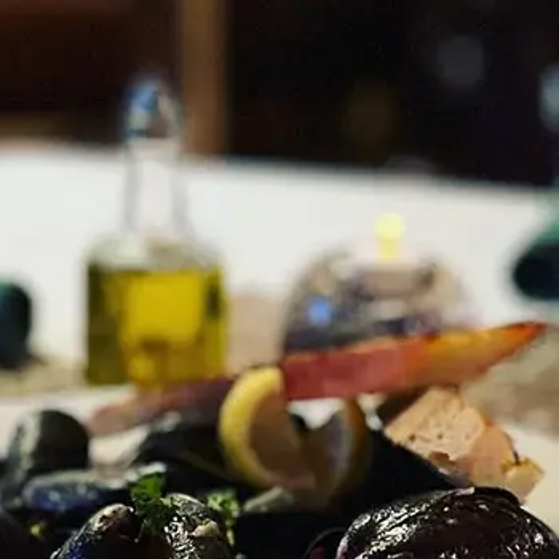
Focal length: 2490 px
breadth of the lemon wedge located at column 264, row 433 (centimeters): 2
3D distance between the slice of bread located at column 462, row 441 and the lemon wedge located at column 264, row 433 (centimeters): 8
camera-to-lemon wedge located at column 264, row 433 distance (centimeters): 72
